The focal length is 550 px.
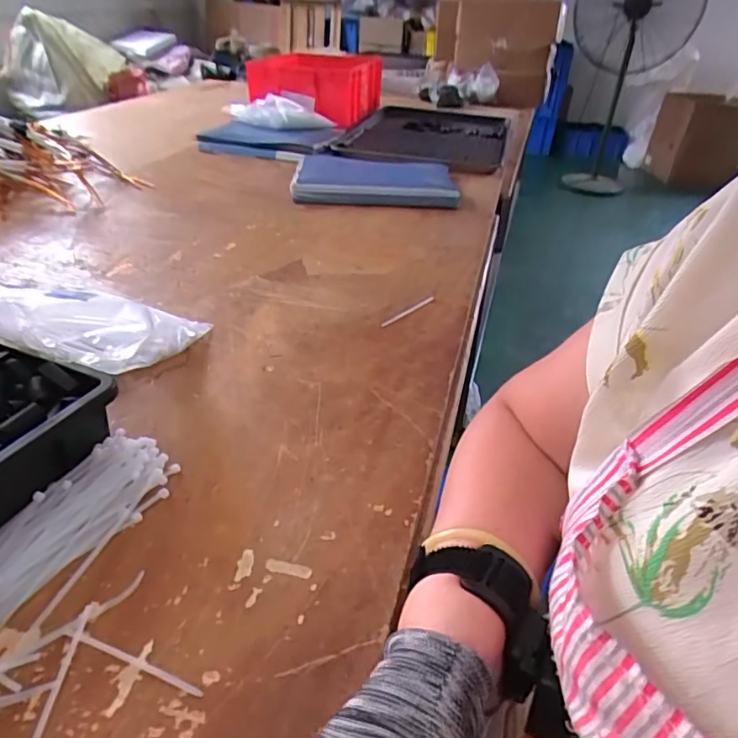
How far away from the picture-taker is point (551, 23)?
2180 mm

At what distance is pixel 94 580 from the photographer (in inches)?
14.56

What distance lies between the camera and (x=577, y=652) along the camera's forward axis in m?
0.21

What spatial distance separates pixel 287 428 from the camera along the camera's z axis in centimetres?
50.7

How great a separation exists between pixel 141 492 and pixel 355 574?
179 mm

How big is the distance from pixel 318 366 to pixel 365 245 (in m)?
0.34

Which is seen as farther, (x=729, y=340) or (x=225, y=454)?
(x=225, y=454)

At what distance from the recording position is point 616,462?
0.25 meters

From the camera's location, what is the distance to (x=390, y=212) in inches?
38.27

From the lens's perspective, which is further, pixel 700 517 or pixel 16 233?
pixel 16 233

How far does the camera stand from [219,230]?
0.87 m

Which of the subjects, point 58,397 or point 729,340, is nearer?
point 729,340

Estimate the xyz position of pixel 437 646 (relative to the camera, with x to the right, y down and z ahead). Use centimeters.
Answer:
(3.0, 12.2, 24.0)

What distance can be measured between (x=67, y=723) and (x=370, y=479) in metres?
0.25

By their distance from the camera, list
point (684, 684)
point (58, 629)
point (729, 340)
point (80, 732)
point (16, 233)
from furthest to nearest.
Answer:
point (16, 233)
point (58, 629)
point (80, 732)
point (729, 340)
point (684, 684)

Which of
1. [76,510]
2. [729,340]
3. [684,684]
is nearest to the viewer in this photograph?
[684,684]

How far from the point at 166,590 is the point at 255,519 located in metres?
0.08

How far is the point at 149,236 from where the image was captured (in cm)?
83.6

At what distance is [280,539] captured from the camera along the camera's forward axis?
40.4 cm

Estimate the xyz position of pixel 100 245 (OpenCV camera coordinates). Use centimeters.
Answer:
(-39.7, -18.2, 80.7)

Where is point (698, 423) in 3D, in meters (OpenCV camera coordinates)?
(0.132, 0.022, 0.218)

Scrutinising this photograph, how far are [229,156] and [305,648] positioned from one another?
1.11m

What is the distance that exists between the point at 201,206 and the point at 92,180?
0.711 ft
